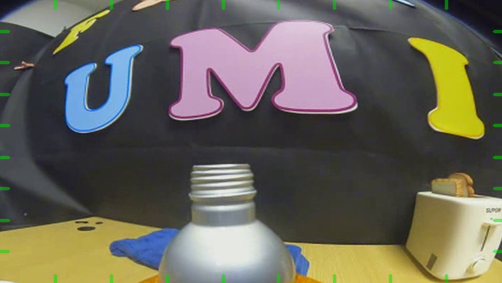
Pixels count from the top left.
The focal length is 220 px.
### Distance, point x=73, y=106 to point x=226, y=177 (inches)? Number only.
25.1

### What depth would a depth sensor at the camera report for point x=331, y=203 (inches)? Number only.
15.2

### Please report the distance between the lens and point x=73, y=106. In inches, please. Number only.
18.1

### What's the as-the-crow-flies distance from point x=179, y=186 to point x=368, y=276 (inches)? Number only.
16.2

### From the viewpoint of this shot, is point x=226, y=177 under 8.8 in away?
Yes

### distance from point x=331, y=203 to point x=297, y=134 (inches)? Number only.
6.4

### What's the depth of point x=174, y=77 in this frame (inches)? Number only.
17.0

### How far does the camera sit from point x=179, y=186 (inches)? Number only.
17.4

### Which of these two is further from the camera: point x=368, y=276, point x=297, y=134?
point x=297, y=134

